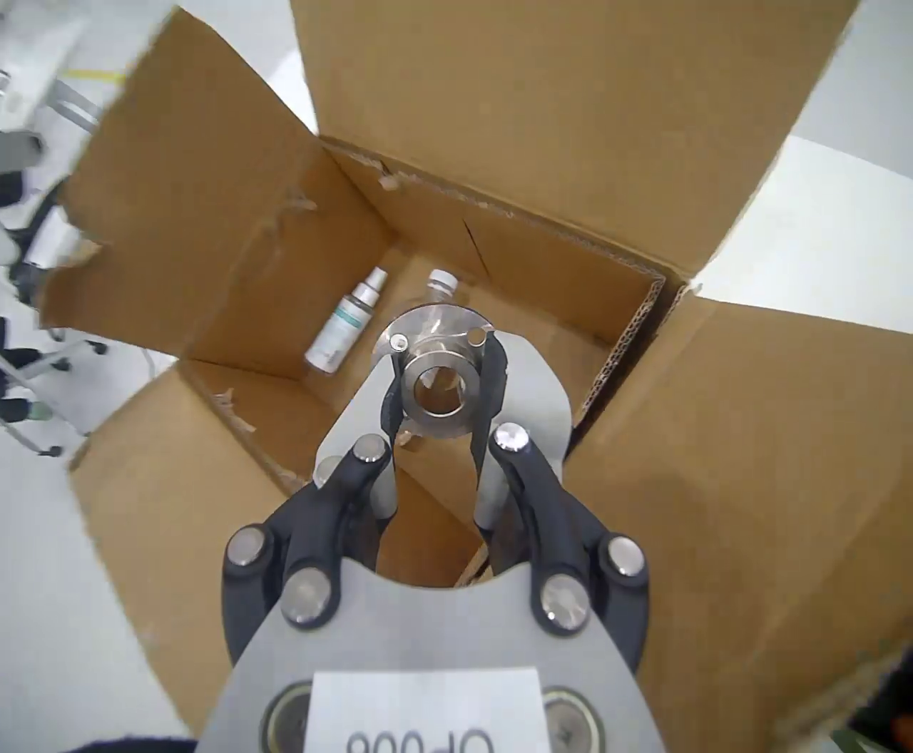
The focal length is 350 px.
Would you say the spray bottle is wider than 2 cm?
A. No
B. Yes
B.
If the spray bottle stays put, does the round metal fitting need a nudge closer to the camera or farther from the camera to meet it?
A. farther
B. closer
A.
